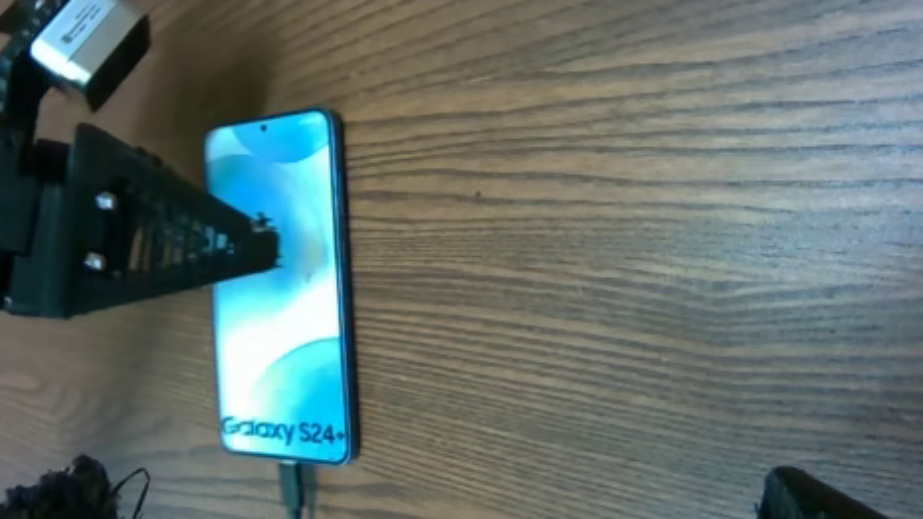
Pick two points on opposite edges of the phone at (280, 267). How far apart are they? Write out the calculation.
Physical span: about 15.7 cm
Opposite edges: (273, 117), (289, 457)
Span in the image = sqrt((289 - 273)^2 + (457 - 117)^2) = 340 px
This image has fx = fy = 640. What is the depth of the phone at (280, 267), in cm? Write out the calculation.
Distance = focal length * physical span / span in the image = 640 * 15.7 / 340 = 29.6 cm
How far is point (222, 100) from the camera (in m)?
0.339
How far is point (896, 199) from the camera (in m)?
0.166
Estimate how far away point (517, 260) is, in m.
0.235
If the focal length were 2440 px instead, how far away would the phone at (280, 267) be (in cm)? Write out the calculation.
Distance = focal length * physical span / span in the image = 2440 * 15.7 / 340 = 112.7 cm
